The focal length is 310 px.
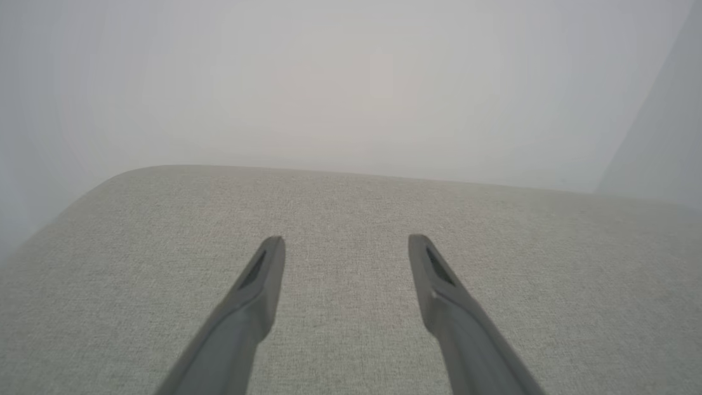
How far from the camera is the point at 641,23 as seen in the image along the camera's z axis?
1.867 feet

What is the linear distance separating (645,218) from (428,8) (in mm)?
473

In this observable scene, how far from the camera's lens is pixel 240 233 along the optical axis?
0.322 meters

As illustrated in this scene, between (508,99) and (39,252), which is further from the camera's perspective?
(508,99)

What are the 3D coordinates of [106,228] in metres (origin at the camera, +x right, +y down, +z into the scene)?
(-0.255, 0.033, 0.322)

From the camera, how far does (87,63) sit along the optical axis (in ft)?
1.771

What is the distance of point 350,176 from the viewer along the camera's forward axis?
1.522 feet

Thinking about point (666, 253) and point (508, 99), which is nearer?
point (666, 253)

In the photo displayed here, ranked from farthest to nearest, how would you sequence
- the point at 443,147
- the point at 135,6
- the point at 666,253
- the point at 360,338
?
the point at 443,147
the point at 135,6
the point at 666,253
the point at 360,338

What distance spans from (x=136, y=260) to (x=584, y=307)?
407 millimetres

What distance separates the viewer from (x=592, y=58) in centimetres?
60.0

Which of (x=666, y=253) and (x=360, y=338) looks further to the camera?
(x=666, y=253)

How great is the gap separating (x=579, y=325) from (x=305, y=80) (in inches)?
21.15

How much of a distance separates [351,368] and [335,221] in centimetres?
16.2

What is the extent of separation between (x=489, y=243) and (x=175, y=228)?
333 millimetres

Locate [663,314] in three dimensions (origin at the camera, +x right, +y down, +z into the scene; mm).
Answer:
(289, 109, 279)

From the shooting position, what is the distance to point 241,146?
2.105 feet

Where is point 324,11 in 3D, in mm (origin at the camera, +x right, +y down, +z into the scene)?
(-45, -317, 527)

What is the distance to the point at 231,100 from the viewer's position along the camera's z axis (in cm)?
59.4

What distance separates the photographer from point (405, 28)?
551 mm

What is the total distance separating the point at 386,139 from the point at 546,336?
0.477 meters

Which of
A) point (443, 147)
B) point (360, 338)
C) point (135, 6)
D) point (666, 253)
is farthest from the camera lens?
point (443, 147)

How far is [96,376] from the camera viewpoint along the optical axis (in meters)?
0.195
